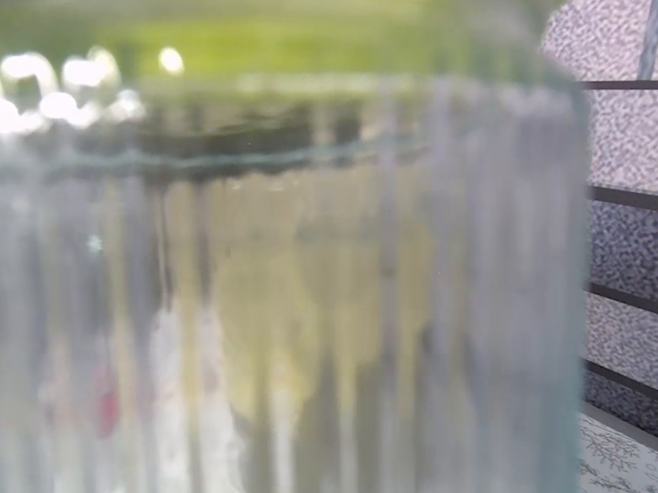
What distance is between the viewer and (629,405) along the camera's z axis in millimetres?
555

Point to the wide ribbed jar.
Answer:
[208,311]

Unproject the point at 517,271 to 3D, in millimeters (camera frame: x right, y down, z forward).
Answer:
(20, 3, 57)

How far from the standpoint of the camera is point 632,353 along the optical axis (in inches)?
21.24

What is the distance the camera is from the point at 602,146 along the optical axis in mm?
509

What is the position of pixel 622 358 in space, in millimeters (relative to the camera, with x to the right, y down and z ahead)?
(294, 110, 549)

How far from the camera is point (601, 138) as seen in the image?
50.7 centimetres

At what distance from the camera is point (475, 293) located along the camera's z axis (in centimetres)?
5.2

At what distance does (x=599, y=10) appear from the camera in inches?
18.81

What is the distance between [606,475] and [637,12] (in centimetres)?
37.8

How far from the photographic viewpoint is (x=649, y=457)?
0.489 metres

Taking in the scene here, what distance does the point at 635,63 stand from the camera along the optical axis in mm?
471
